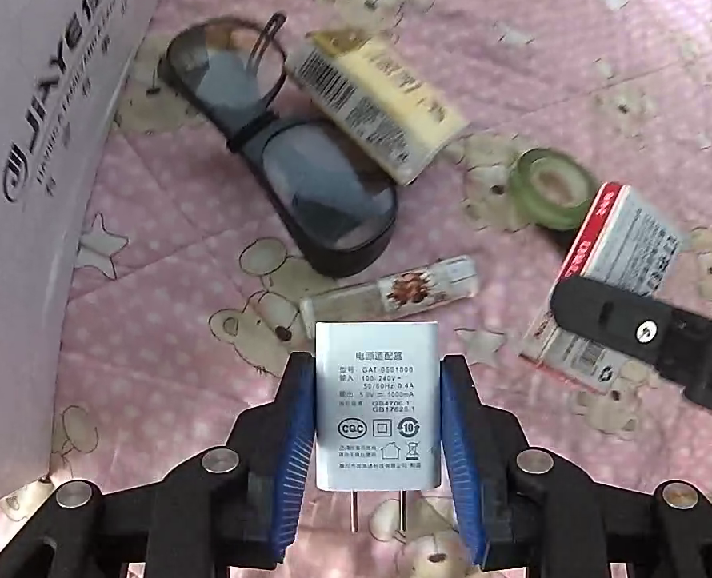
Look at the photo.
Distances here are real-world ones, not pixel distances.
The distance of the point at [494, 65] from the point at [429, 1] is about 5.5cm.
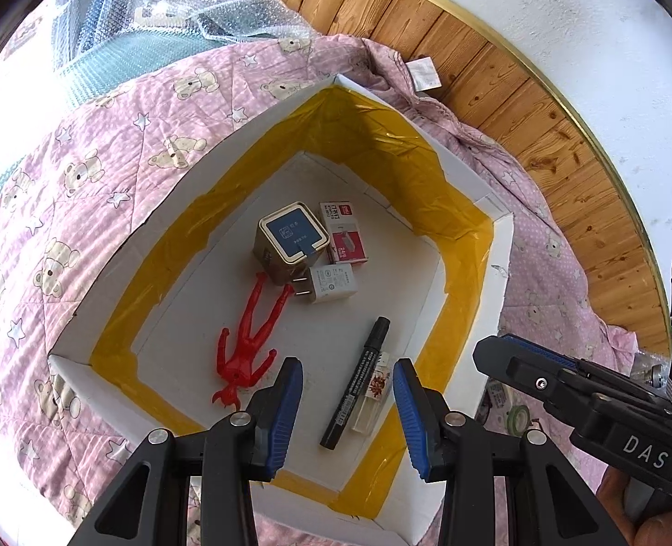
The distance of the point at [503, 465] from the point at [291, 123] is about 26.7cm.
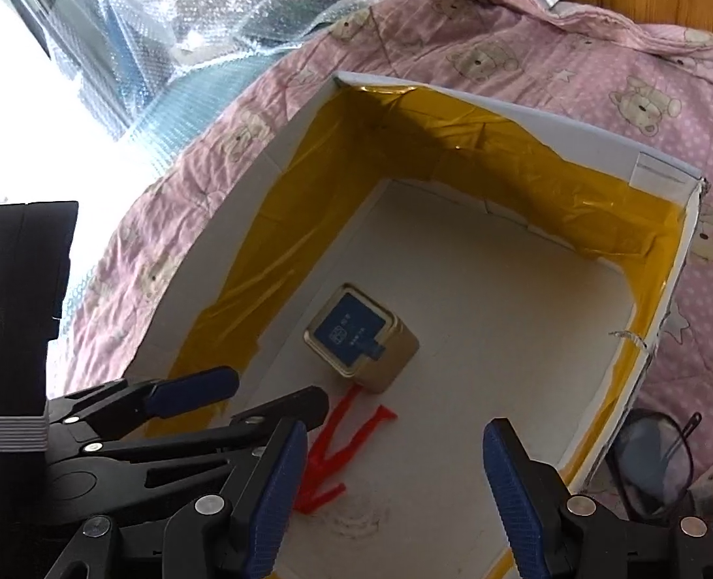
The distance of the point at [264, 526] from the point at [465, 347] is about 20.3cm.
